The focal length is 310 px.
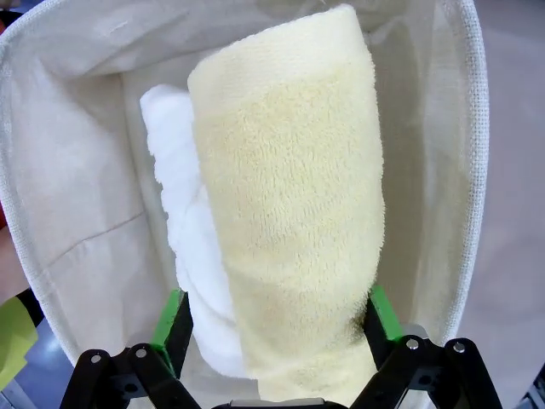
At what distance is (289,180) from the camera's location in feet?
0.335

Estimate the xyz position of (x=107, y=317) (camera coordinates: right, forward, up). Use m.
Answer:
(-0.121, 0.197, -0.080)

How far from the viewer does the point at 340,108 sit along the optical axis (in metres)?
0.097

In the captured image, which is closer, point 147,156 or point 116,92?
point 116,92

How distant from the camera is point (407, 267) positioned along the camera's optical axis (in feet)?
0.666

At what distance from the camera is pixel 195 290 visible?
0.200 m

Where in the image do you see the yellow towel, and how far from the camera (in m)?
(289, 197), 0.104 m

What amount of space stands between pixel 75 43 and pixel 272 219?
14.8cm

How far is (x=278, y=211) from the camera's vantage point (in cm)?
10.6

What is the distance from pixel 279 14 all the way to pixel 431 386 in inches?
8.04

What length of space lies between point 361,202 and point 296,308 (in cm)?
4.9

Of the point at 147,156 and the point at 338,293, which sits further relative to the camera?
the point at 147,156

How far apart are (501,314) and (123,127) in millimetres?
436

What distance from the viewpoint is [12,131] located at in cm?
12.0

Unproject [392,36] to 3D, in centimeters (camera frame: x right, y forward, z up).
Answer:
(7.8, 16.6, 11.1)

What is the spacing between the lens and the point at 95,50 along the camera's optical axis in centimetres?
14.9

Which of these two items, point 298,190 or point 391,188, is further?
point 391,188

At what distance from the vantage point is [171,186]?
179 mm

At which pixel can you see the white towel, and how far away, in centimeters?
(174, 197), 18.0 centimeters
